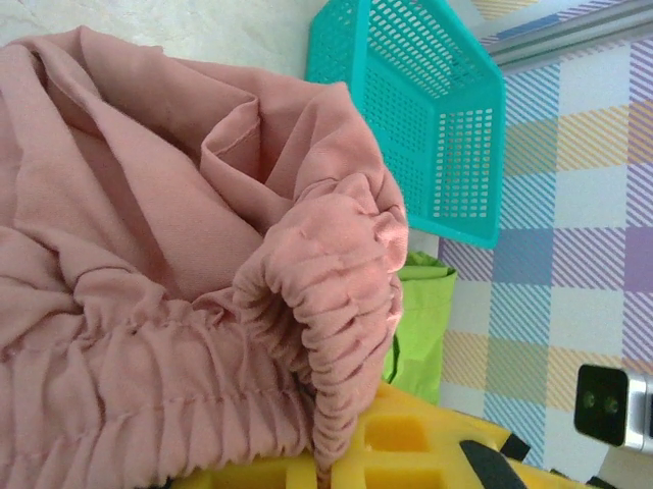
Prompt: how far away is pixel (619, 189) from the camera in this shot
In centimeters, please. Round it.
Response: approx. 55 centimeters

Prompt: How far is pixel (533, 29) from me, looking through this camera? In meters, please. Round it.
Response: approx. 0.61 meters

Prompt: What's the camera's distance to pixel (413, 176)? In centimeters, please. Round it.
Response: approx. 60 centimeters

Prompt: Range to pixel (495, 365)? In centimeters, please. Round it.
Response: approx. 63 centimeters

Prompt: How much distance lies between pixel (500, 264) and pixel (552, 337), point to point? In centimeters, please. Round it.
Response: approx. 13 centimeters

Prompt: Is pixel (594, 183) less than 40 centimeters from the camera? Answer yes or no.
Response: no

